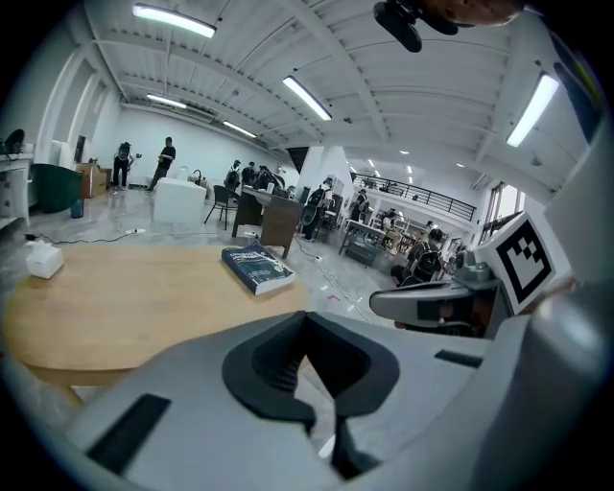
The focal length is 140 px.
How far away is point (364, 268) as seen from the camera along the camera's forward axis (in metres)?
2.750

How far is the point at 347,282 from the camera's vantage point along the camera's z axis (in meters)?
1.874

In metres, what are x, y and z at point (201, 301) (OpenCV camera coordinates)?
(-0.270, 0.153, 0.316)

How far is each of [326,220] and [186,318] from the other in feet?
12.591

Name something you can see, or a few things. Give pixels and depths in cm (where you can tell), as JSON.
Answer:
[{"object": "white box", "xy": [43, 260]}, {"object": "table", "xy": [126, 298]}, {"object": "book", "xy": [257, 269], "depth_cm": 48.6}]

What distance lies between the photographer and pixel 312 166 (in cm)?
427.2

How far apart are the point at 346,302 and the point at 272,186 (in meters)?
1.443

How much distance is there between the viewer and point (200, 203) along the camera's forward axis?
1956mm

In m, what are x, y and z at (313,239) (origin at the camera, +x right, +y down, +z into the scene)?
(0.190, -0.097, 3.616)

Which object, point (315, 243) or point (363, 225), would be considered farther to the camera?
point (315, 243)

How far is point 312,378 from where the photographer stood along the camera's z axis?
1.932 ft

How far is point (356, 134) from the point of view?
3.044m

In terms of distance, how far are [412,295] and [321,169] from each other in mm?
4377

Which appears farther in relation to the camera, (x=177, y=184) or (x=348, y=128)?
(x=348, y=128)

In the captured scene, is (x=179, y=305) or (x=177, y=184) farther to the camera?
(x=177, y=184)

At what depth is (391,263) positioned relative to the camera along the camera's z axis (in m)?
2.833

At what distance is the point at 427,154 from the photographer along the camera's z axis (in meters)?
2.240

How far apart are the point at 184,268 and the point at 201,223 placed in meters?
2.185
